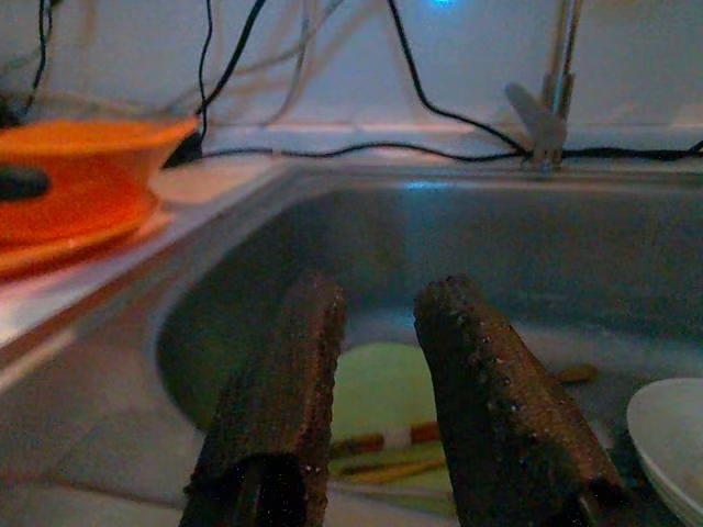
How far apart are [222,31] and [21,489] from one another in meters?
0.483

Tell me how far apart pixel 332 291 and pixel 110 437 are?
0.279 feet

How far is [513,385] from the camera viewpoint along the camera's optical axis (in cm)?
6.4

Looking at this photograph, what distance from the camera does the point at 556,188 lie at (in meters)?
0.415

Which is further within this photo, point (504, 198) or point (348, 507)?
point (504, 198)

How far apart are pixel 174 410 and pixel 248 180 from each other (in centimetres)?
32.4

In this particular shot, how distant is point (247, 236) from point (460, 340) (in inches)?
9.78

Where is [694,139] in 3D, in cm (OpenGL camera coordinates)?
(35.4, 12.4, -45.3)

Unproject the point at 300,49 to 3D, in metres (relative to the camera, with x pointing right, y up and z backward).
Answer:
(-0.056, 0.230, -0.480)

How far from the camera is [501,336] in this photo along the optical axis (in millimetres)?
74

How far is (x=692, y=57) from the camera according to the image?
1.410 feet

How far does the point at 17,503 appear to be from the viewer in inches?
4.14

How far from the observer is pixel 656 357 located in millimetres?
425

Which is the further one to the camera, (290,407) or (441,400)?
(441,400)

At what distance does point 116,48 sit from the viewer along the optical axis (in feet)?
1.699

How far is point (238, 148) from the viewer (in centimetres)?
53.5

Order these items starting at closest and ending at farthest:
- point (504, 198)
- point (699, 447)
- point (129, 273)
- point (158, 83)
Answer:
point (129, 273), point (699, 447), point (504, 198), point (158, 83)

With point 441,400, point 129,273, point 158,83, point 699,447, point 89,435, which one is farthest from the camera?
point 158,83

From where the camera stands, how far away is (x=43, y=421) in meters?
0.131

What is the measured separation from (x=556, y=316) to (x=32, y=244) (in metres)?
0.449

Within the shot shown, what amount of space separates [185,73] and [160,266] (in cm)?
35.7

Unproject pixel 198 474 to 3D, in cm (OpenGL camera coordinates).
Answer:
(-2.1, -2.9, -6.0)
